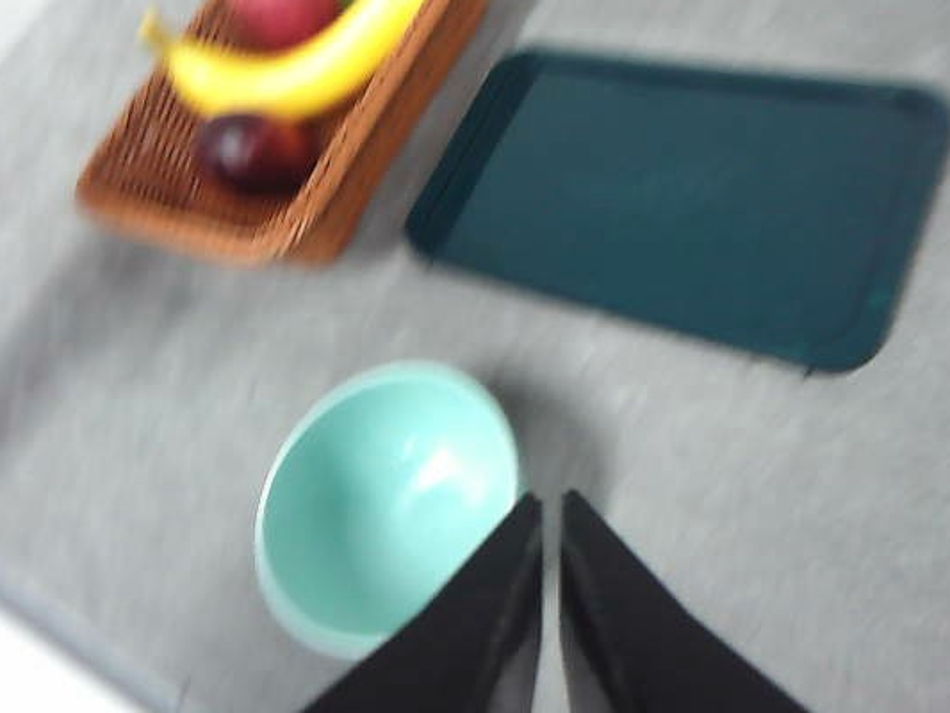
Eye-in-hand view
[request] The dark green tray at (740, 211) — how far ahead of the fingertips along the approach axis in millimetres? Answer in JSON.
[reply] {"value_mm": 294}
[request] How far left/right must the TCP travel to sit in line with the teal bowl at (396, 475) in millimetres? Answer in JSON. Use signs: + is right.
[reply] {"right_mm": -73}
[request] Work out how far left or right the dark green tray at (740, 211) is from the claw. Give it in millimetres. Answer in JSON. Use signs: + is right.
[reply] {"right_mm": 97}
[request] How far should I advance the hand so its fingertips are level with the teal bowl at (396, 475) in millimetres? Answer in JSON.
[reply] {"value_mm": 231}
